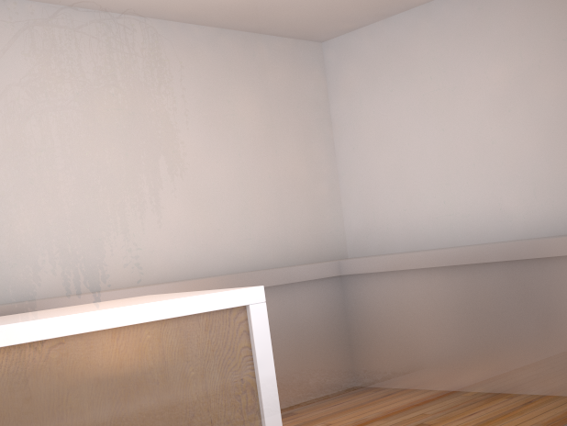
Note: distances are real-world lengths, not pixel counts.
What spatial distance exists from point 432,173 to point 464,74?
39 centimetres

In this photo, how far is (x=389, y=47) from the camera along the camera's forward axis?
2450 mm

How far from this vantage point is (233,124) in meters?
2.11

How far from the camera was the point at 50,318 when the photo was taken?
1.80 m

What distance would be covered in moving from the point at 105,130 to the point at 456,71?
1.20 meters

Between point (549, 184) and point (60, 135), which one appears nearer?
point (60, 135)

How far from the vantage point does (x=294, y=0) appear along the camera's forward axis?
226cm

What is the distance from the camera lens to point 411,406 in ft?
7.70

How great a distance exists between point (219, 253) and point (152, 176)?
237 millimetres

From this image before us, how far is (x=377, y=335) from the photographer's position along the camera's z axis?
230 cm

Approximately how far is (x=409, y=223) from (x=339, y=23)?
615mm

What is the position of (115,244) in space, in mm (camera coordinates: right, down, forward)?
(-352, 76, 1900)

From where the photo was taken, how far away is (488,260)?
8.61ft

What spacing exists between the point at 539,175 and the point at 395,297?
88 cm

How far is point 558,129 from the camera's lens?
295 cm

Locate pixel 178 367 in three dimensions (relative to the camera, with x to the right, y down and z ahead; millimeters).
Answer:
(-232, 365, 1942)

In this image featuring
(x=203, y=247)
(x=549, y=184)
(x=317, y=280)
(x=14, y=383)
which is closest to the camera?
(x=14, y=383)

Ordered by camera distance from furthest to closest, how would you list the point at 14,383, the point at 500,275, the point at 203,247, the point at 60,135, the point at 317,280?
the point at 500,275 > the point at 317,280 > the point at 203,247 > the point at 60,135 > the point at 14,383

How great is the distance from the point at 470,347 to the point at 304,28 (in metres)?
1.12

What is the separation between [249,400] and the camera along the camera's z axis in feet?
6.67

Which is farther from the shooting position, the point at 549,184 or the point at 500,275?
the point at 549,184

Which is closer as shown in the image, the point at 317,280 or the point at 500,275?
the point at 317,280

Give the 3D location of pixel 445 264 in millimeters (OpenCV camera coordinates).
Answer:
(510, 161, 2496)
